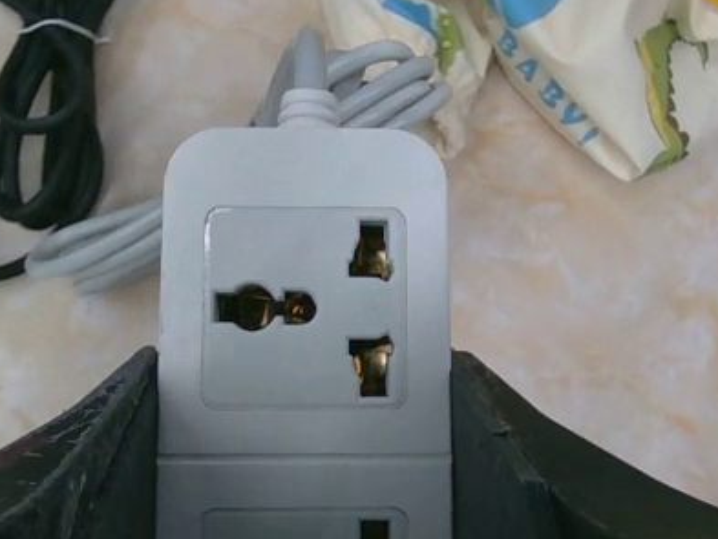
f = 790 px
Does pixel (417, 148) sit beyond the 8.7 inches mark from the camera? No.
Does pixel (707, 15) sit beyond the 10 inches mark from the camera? Yes.
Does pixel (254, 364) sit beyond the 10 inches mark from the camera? No.
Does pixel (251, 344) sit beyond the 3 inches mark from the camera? Yes.
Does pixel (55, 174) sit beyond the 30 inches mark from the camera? No.
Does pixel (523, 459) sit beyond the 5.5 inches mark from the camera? No.
